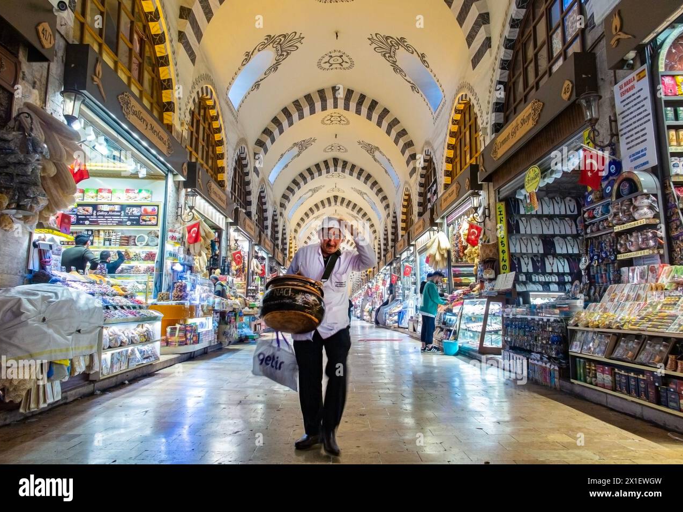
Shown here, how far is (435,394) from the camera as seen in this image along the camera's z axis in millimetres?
3573

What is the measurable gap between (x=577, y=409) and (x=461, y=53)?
23.2 feet

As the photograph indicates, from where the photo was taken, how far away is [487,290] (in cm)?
616

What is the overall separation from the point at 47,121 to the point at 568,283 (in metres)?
7.02

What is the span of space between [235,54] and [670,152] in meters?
8.11

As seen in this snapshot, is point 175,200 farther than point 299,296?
Yes

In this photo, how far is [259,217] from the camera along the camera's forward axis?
1529 cm

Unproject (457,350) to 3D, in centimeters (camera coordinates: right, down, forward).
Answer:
(194, 158, 668)

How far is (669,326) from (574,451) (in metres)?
1.12

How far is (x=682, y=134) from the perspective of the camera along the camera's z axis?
10.4 ft

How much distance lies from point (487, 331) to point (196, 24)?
22.3 ft

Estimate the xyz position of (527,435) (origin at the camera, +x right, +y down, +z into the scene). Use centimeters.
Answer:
(111, 107, 238)

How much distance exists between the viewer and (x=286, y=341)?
2.35m

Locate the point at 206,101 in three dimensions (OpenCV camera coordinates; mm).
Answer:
(-2867, -3283, 8498)

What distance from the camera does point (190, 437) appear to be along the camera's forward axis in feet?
7.60

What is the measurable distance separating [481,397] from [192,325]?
4.28 meters

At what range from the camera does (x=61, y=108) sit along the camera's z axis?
12.1 ft

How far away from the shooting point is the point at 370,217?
25303 mm

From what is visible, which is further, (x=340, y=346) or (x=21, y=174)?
(x=21, y=174)

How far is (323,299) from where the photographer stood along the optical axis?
2.17 m
